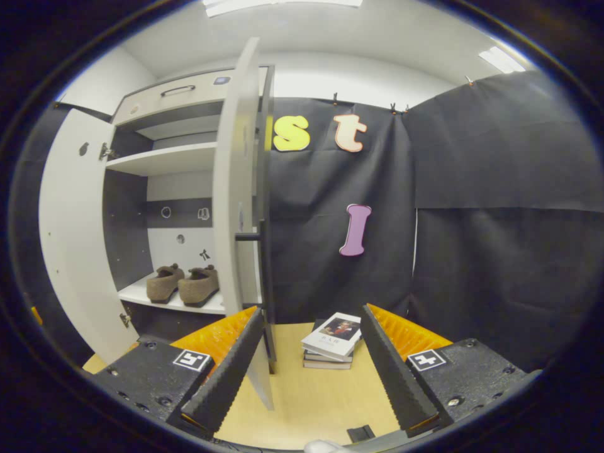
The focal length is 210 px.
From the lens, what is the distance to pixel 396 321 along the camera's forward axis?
0.344 ft

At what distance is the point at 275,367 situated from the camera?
1.778 feet

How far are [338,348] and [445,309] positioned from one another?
0.628m

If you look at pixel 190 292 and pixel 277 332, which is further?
pixel 277 332

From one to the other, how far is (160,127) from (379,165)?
1.025 meters

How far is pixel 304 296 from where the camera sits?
99.0cm

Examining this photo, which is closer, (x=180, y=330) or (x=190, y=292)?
(x=190, y=292)

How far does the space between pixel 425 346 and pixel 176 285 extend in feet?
2.045

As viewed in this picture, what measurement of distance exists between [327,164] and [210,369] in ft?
3.394

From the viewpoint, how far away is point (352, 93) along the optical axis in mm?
990

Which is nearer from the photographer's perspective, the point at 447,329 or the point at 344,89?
the point at 447,329

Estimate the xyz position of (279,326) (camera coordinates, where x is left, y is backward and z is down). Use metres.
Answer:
(0.114, -0.858, 0.543)

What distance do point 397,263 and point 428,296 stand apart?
28.4 cm

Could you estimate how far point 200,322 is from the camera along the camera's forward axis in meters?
0.622

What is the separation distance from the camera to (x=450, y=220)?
0.747 metres

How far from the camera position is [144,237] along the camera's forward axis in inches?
24.09

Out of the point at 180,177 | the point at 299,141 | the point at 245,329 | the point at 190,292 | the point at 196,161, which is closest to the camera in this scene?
the point at 245,329

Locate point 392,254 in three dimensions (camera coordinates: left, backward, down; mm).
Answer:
(-487, -995, 169)

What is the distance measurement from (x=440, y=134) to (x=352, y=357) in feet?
3.806

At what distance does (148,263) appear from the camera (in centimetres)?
62.9

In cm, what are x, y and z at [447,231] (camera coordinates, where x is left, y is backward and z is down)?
(-68.2, -76.6, 2.0)

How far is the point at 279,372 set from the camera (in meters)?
0.515

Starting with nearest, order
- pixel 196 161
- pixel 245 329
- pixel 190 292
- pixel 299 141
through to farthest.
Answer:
pixel 245 329, pixel 190 292, pixel 196 161, pixel 299 141
